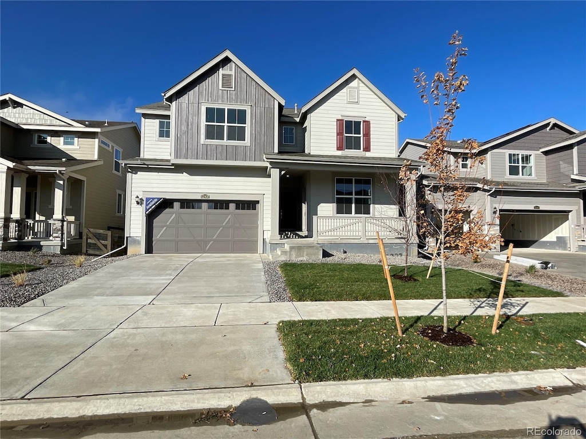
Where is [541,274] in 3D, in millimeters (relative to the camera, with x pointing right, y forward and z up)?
(8224, 10477, -1807)

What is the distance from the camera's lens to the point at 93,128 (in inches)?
712

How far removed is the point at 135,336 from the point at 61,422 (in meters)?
1.95

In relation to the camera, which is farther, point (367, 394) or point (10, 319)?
point (10, 319)

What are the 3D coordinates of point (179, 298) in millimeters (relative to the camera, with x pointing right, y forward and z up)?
(-2524, 7074, -1770)

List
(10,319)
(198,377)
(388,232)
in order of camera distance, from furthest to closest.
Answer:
1. (388,232)
2. (10,319)
3. (198,377)

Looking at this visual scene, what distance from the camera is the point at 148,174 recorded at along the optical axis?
1424 centimetres

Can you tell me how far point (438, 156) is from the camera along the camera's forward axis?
4.84 m

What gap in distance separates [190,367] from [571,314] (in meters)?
7.18

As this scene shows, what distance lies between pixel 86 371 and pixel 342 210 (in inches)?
482

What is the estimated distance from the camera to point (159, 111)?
14.8m

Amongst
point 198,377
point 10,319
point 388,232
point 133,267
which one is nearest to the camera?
point 198,377

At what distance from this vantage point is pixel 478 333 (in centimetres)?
508

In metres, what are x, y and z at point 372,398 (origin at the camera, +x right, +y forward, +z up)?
(0.86, 3.40, -1.92)

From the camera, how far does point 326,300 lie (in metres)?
7.14

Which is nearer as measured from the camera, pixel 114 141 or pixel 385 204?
pixel 385 204

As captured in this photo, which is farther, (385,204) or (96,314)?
(385,204)

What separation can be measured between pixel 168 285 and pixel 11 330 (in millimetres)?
3393

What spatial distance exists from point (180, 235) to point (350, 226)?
7.66m

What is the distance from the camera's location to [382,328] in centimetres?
518

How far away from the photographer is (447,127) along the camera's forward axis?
4797 millimetres

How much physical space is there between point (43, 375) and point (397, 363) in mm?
4211

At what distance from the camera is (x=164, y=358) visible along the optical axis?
4.11m
